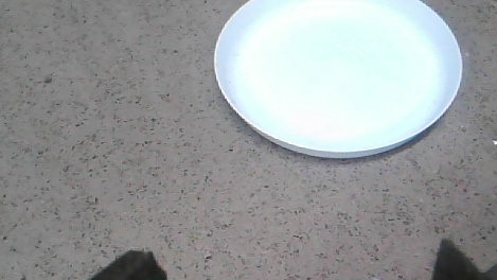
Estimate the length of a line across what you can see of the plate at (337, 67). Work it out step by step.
Actual size ≈ 18.1 cm
Edges: (215, 67), (461, 67)
Apparent size = 461 - 215 = 246 px
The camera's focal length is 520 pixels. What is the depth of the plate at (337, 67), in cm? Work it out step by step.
Distance from the camera = focal length · actual size / apparent size = 520 · 18.1 / 246 = 38.3 cm
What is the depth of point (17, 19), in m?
0.443
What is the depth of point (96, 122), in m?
0.378
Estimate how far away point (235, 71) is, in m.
0.395
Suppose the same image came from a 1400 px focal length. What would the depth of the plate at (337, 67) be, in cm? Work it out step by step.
Distance from the camera = focal length · actual size / apparent size = 1400 · 18.1 / 246 = 103.0 cm
